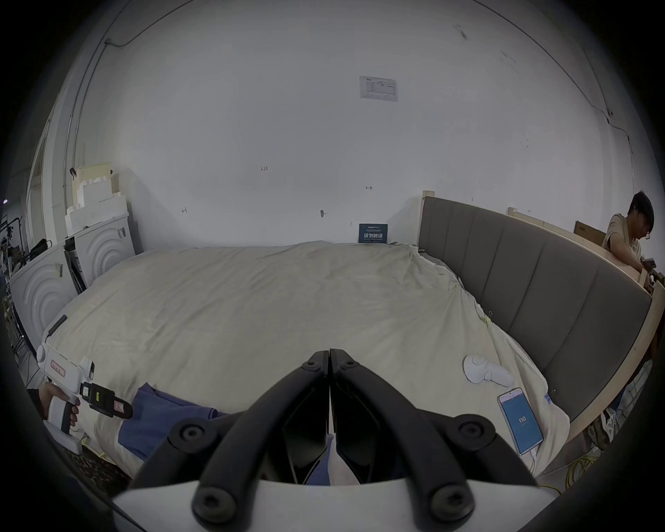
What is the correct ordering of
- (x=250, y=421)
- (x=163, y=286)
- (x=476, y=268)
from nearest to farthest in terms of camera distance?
1. (x=250, y=421)
2. (x=476, y=268)
3. (x=163, y=286)

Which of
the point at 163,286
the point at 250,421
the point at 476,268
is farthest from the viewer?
the point at 163,286

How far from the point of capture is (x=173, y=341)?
394mm

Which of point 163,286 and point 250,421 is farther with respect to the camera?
point 163,286

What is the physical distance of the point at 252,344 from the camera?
1.407 ft

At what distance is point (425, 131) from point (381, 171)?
0.408 meters

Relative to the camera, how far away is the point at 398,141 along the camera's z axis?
96.5cm

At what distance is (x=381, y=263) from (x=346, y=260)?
159mm

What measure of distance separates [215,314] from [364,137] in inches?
44.20

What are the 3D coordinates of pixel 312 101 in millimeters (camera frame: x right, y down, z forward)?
(-118, -949, 866)

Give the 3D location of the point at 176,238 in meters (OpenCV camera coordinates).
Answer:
(-1.178, -0.214, 1.173)

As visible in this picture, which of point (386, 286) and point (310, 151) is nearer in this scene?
point (386, 286)

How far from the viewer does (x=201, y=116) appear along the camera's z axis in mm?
847

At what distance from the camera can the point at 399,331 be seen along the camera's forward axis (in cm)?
46.2

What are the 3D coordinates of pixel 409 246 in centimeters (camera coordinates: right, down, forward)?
(42.4, -10.9, 103.2)

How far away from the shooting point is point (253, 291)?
645 mm

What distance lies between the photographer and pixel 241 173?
3.385 feet

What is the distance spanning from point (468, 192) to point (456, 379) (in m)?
1.245

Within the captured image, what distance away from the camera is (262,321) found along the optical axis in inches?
19.95

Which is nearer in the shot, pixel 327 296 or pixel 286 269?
pixel 327 296

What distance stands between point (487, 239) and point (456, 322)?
11.34 inches

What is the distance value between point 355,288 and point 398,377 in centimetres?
35.4

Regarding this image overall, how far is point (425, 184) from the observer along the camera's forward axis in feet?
3.490
